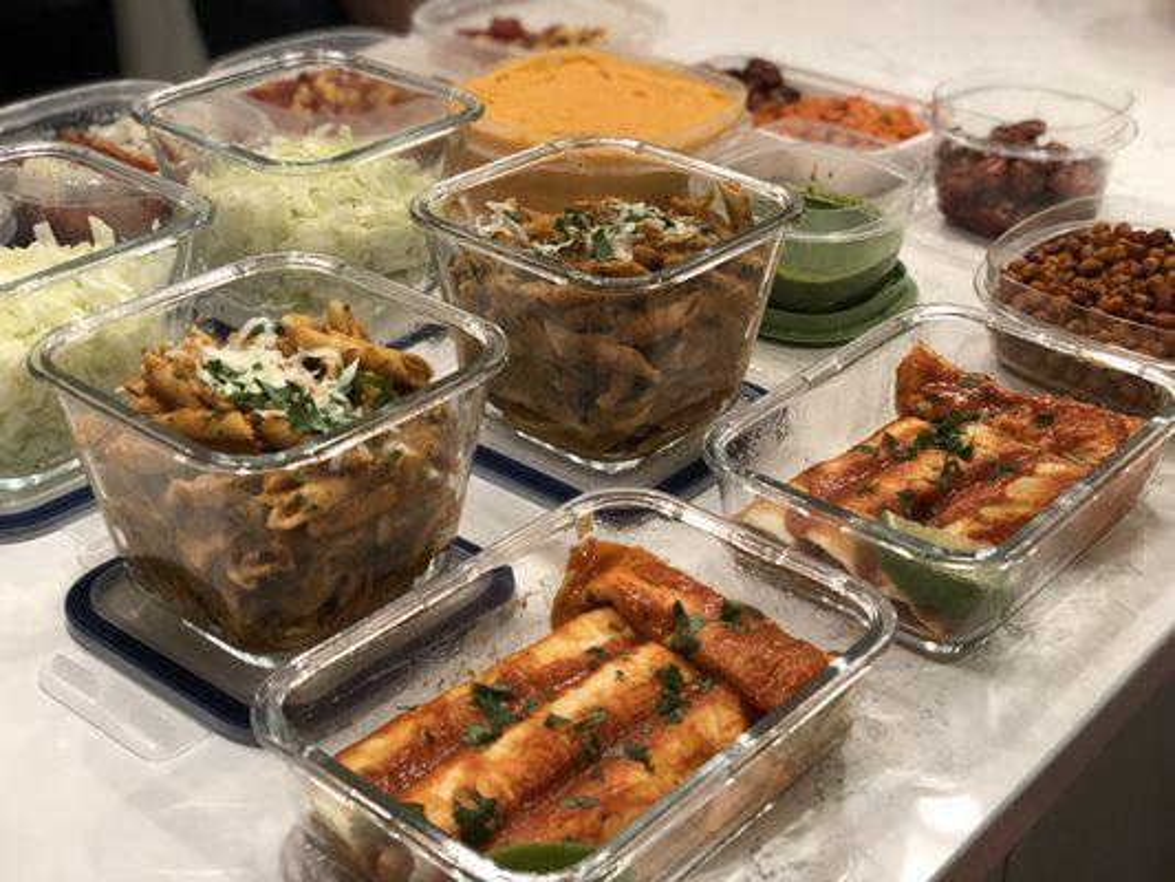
Can you tell me which is farther away, the orange mashed sweet potato at (x=600, y=102) or the glass food container at (x=292, y=499)? Farther: the orange mashed sweet potato
So how far is the glass food container at (x=292, y=499) from the orange mashed sweet potato at (x=600, y=102)? ~17.5 in
Are the camera and the point at (x=1156, y=631) separated by more than 20 in? Answer yes or no. Yes
Between the lime slice at (x=933, y=574) and the point at (x=990, y=587), what's the distance? Estimated: 0.9 in.
How far is the lime slice at (x=933, y=574) from where the picture was taken? 33.9 in, roughly.
Depth of the point at (x=990, y=587) from the viewer? The point at (x=990, y=587) sits about 34.0 in away.
